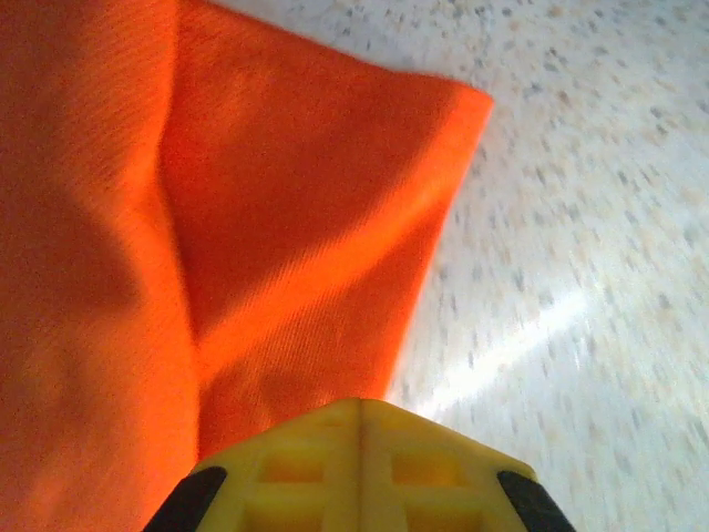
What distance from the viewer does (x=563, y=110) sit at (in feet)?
0.409

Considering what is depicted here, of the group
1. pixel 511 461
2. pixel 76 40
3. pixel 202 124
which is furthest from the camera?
pixel 202 124

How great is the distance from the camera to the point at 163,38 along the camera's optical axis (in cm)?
10.3

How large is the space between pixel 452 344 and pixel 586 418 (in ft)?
0.163

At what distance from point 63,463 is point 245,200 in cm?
8.0

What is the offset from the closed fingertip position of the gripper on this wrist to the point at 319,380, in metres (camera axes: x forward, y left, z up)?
(0.033, 0.011, 0.001)

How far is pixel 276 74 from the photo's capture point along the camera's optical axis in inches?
4.61

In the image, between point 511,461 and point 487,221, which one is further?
point 487,221

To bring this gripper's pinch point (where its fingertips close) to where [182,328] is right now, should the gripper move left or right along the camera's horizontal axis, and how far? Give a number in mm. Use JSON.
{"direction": "left", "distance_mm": 46}

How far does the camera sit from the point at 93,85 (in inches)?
3.80

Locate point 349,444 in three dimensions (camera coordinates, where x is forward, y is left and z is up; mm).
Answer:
(71, 1, -29)

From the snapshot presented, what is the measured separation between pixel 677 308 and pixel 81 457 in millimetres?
173

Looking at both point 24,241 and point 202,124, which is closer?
point 24,241

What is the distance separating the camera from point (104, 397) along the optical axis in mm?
103

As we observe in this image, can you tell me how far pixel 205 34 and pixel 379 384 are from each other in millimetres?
108

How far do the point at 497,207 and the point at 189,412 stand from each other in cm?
10.3

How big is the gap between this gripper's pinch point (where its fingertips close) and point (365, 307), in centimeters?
3.9

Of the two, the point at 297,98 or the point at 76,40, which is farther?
the point at 297,98

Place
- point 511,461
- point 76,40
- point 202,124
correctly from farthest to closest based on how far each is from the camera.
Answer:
point 202,124
point 76,40
point 511,461

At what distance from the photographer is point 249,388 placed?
4.89 inches

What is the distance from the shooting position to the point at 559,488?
0.444 ft

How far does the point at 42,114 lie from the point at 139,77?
0.022 m

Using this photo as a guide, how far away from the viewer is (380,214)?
118 mm

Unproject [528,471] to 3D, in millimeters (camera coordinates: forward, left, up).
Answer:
(64, -26, -31)

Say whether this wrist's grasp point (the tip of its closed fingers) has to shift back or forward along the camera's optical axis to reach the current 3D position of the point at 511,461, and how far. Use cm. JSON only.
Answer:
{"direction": "back", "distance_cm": 2.7}

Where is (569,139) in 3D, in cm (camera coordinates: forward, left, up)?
(12.5, -6.3, 3.7)

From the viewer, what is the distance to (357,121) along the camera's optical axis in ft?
0.381
